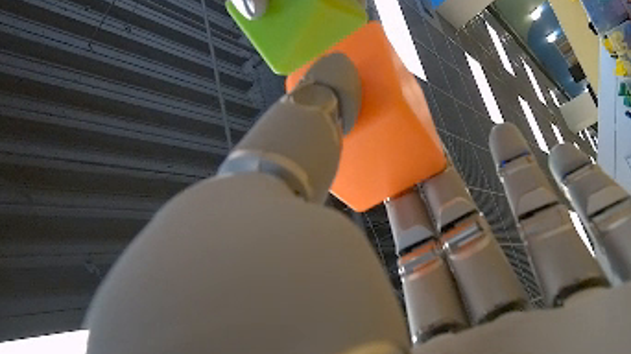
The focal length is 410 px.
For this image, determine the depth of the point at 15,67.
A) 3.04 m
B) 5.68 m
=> A)
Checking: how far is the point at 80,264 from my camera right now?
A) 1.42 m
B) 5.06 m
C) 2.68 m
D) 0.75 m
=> C)
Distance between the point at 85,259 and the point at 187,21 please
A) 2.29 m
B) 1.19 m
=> A)
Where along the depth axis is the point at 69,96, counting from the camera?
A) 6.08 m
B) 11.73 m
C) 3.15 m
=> C)
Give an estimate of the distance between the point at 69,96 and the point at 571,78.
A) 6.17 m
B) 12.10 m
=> A)
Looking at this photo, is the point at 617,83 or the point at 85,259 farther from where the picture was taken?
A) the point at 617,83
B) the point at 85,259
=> A)
